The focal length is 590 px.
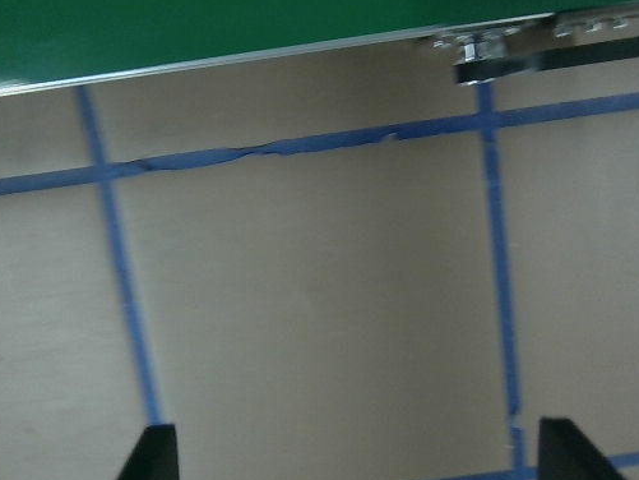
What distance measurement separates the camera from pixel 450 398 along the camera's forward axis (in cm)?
40.1

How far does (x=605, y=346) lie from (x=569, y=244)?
0.249 feet

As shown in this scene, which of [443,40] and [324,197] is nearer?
[443,40]

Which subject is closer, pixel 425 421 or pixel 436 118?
pixel 436 118

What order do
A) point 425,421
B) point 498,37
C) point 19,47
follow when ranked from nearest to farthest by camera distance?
point 19,47
point 498,37
point 425,421

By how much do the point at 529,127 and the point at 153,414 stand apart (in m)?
0.306

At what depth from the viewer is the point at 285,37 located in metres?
0.277

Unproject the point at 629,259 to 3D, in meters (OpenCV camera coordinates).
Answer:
(0.200, 0.013, 0.383)

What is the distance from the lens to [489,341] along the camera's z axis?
0.393 m

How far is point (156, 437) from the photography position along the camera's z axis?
0.137 meters

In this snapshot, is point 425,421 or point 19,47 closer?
point 19,47

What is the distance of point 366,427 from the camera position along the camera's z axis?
1.324ft

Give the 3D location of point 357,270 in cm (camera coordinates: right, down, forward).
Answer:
(2.4, 1.9, 37.9)

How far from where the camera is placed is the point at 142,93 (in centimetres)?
35.1

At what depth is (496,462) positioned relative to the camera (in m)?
0.412

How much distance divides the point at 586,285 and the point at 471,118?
134mm

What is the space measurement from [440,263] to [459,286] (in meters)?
0.020

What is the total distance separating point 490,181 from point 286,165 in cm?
12.8

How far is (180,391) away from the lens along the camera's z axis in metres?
0.394

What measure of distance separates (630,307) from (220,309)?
26.9cm

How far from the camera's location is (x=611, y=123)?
364 millimetres

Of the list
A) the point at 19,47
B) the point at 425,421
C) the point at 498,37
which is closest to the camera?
the point at 19,47

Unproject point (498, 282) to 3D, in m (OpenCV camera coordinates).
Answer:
(0.115, 0.028, 0.384)
